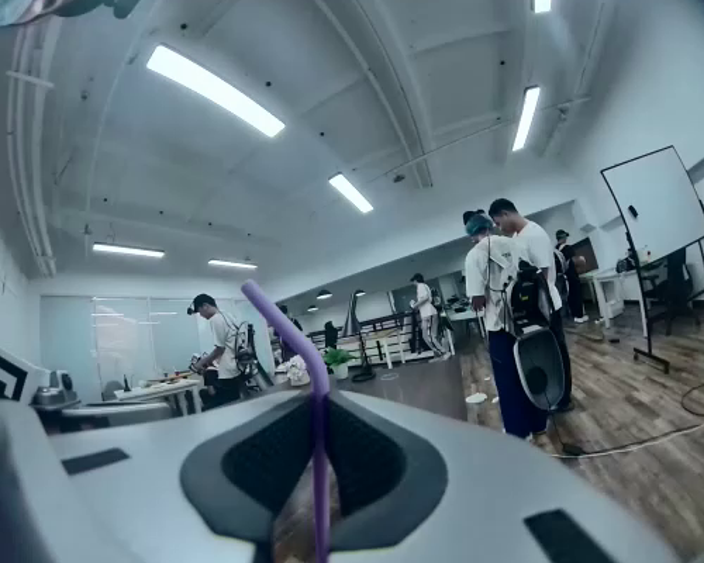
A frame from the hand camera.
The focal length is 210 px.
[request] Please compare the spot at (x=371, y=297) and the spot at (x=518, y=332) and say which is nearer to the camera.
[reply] spot at (x=518, y=332)
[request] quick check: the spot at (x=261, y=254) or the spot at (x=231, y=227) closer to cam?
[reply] spot at (x=231, y=227)
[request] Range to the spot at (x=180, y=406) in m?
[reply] 2.06
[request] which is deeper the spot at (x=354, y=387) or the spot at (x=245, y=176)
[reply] spot at (x=245, y=176)
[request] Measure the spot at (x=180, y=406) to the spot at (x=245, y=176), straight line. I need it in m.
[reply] 3.61
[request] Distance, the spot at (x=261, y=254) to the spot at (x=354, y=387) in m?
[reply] 5.58
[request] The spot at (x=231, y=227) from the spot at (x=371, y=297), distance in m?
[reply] 3.92
